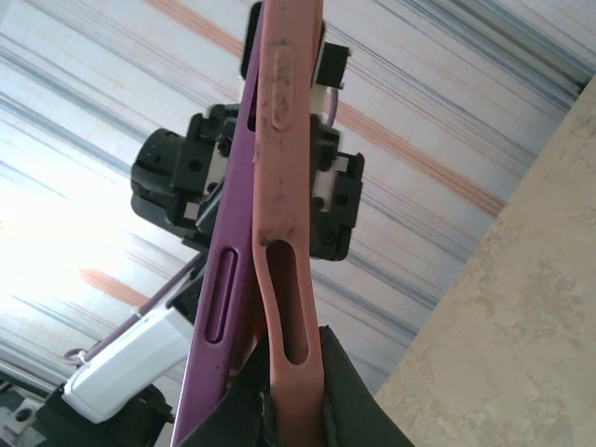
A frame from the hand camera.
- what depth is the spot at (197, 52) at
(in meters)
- 0.660 meters
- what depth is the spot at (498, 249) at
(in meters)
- 0.596 meters
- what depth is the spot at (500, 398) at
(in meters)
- 0.441 meters
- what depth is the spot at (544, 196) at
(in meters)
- 0.559 meters
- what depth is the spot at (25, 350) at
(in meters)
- 0.756 meters
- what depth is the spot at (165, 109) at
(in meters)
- 0.677 meters
